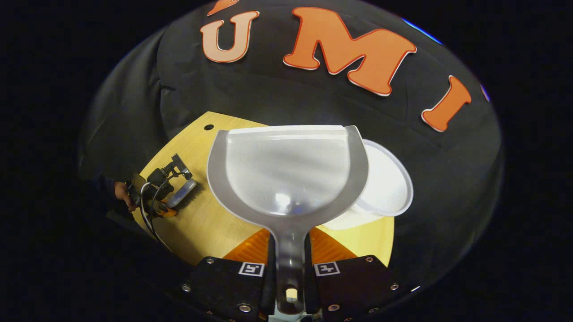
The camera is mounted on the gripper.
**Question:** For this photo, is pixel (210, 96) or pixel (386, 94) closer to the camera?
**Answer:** pixel (386, 94)

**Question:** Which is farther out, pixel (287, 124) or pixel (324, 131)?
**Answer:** pixel (287, 124)

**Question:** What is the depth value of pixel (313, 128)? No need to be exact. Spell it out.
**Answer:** eighteen centimetres

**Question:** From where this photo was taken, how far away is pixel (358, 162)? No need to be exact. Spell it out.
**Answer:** sixteen centimetres

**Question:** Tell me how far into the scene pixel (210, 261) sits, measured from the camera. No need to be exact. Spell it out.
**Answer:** six centimetres

